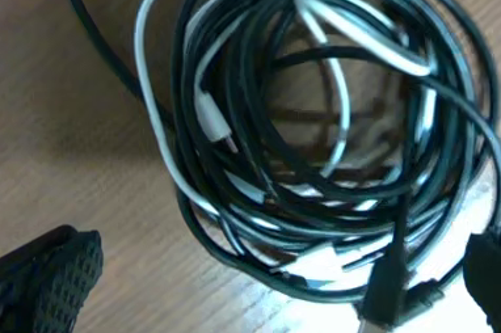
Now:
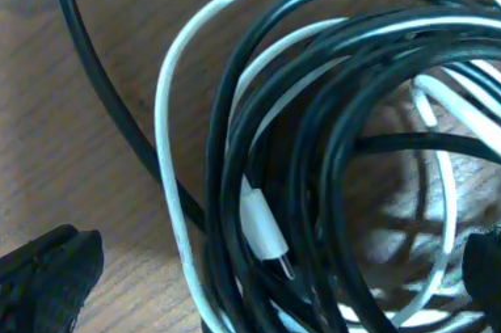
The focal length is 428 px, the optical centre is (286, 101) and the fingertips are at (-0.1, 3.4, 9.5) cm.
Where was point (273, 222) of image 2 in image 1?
[219, 113]
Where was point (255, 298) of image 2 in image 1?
[212, 167]
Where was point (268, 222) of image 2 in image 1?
[215, 113]
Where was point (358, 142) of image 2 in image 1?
[277, 60]
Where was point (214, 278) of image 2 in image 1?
[184, 160]
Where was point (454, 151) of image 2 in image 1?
[341, 57]
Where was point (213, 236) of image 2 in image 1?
[180, 129]
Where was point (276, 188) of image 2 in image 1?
[221, 92]
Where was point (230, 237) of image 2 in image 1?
[191, 126]
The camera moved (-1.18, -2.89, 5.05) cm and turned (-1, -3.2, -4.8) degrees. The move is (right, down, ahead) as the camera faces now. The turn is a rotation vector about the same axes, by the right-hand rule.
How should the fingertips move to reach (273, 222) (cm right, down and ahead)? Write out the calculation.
Match in image 1: (219, 113)
Lens distortion: small
Without the rotation = (219, 113) rotated by (1, 3.2, 4.8) degrees = (243, 101)
Disparity in y = 101 - 222 = -121 px
Pixels from centre = 101 - 101 = 0 px
Depth = (focal length * move down - pixels from centre * move ahead) / disparity = (428 * (-2.89) - 0 * 5.05) / (-121) = (-1236.92 - 0) / (-121) = -1236.92 / (-121) = 10.2 cm
Right of the camera = (x - centre x) * depth / focal length = (273 - 286) * 10.2 / 428 = -0.3 cm
Down from the camera = (y - centre y) * depth / focal length = (222 - 101) * 10.2 / 428 = 2.9 cm
Offset = (right, down, depth) - fingertips = (-0.3, 2.9, 10.2) - (-0.1, 3.4, 9.5) = (-0.2, -0.5, 0.7) cm
Would the fingertips close on that exact spot? maybe
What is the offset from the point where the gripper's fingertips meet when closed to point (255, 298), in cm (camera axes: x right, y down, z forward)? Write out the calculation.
Match in image 1: (212, 167)
Lens distortion: small
Without the rotation = (212, 167) rotated by (1, 3.2, 4.8) degrees = (232, 154)
Disparity in y = 154 - 298 = -144 px
Pixels from centre = 154 - 101 = 53 px
Depth = (focal length * move down - pixels from centre * move ahead) / disparity = (428 * (-2.89) - 53 * 5.05) / (-144) = (-1236.92 - 267.65) / (-144) = -1504.57 / (-144) = 10.4 cm
Right of the camera = (x - centre x) * depth / focal length = (255 - 286) * 10.4 / 428 = -0.8 cm
Down from the camera = (y - centre y) * depth / focal length = (298 - 101) * 10.4 / 428 = 4.8 cm
Offset = (right, down, depth) - fingertips = (-0.8, 4.8, 10.4) - (-0.1, 3.4, 9.5) = (-0.7, 1.4, 0.9) cm
Would the fingertips close on that exact spot? maybe
